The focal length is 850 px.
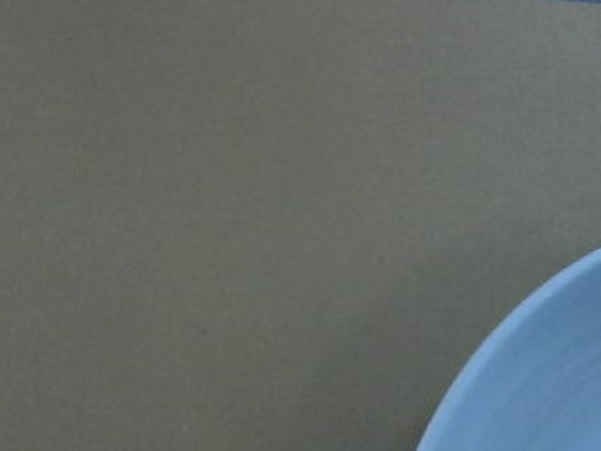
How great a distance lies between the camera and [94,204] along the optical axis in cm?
20.1

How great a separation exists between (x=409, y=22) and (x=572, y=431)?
114 millimetres

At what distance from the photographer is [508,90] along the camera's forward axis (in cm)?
22.4

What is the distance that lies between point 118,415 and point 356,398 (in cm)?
5.1

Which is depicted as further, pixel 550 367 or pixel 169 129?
pixel 169 129

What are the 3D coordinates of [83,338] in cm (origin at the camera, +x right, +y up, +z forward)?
(-4.7, -2.5, 18.9)

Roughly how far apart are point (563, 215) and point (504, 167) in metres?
0.019

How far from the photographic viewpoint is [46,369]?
0.186m

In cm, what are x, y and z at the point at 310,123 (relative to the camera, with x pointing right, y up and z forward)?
(0.3, 2.5, 21.4)

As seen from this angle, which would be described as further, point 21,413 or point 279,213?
point 279,213

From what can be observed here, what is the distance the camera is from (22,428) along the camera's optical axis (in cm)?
18.0

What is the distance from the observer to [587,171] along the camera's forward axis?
0.714 ft

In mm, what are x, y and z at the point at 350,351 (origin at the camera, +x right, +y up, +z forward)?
(11, -29, 193)

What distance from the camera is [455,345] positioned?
19.6 cm

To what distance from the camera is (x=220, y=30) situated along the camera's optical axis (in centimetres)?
22.2

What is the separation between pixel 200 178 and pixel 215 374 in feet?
0.155

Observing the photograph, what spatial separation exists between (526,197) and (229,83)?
79 mm

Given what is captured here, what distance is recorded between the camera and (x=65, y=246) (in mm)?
196

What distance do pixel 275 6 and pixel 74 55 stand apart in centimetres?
5.1

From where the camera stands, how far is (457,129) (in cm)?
21.8
